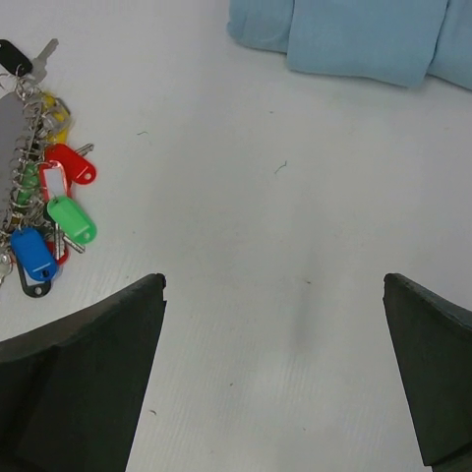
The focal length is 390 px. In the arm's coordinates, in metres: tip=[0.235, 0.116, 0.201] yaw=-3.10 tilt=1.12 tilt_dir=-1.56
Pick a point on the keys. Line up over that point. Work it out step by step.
Keys: at (53, 211)
Spot straight below the gripper: (262, 306)
Gap right in the picture ~ -0.179 m
Gap up in the picture ~ 0.078 m
Picture right, in the arm's axes = (cos(yaw), sin(yaw)) = (cos(-3.10), sin(-3.10)) = (-0.999, -0.042)
Picture up, in the arm's axes = (-sin(yaw), cos(yaw)) = (0.042, -0.999)
Move = gap right * picture right + gap up * picture up = -0.179 * (-0.999, -0.042) + 0.078 * (0.042, -0.999) = (0.182, -0.070) m
Target = tip + move = (0.235, 0.116) + (0.182, -0.070) = (0.417, 0.046) m
Distance to move = sqrt(0.182**2 + (-0.070)**2) = 0.195 m
Lined up before the move (within 0.02 m)? 0.195 >= 0.02, so no
